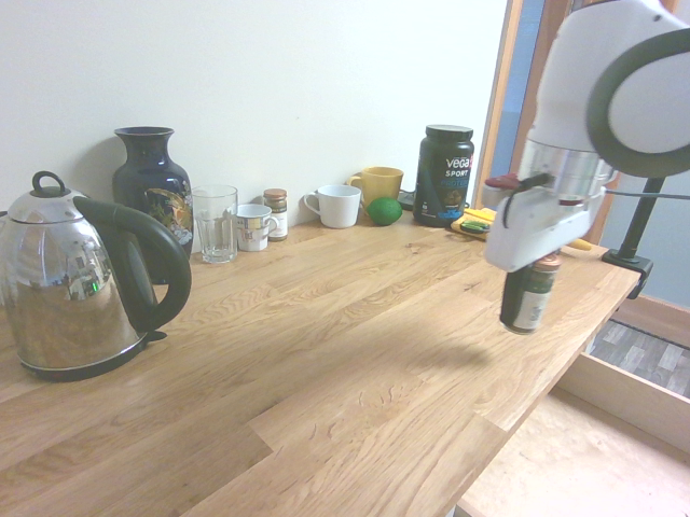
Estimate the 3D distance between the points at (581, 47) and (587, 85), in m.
0.03
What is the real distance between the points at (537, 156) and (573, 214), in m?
0.10
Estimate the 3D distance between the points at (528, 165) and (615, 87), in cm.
14.9
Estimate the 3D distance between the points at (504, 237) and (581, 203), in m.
0.11
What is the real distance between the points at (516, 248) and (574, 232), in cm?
13.7
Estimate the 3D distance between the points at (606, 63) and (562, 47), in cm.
4.4
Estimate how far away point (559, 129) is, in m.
0.42
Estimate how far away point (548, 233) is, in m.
0.47
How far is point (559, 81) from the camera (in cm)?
41.2
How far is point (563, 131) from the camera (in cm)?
42.3
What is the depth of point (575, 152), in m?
0.42
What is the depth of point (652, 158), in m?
0.31
